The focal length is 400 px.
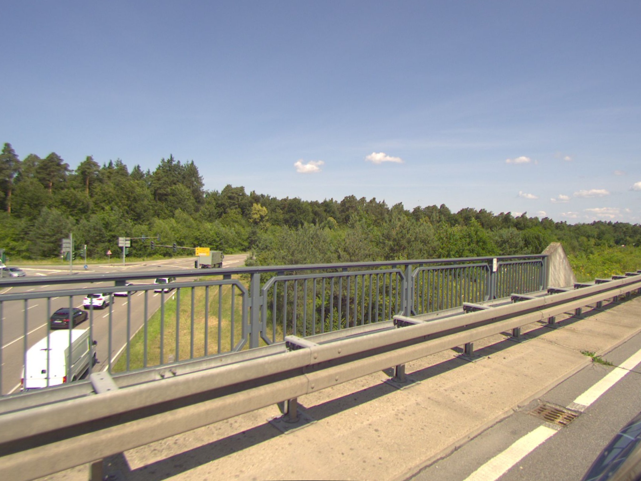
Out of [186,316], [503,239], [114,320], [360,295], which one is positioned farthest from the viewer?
[503,239]

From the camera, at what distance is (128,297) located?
155ft

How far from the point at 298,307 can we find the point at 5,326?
23.8 m

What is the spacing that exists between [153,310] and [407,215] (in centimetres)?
2762

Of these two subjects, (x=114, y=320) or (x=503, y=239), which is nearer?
(x=114, y=320)

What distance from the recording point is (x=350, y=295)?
13623 millimetres

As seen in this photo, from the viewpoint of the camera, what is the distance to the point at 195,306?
48.2m

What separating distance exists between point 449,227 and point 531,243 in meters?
36.0

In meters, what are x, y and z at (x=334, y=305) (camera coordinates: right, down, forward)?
(1.43, 6.15, 39.40)

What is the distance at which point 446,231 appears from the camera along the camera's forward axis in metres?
45.5

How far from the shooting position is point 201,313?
4360 centimetres

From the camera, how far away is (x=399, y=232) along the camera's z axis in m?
36.4

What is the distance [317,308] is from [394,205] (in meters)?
12.9

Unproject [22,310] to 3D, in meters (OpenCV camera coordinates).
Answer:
(-28.62, 6.42, 37.58)

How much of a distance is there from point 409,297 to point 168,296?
1690 inches

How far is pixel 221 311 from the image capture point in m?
44.7

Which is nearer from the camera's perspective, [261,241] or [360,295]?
[360,295]

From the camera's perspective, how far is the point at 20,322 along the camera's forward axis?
33366 mm

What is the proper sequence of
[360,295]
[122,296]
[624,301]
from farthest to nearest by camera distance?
[122,296], [360,295], [624,301]

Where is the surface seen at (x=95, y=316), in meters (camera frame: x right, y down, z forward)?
(-21.43, 6.89, 37.40)

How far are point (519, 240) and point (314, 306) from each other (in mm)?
35347

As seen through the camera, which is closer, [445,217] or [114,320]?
[114,320]

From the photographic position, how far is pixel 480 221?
56978 millimetres
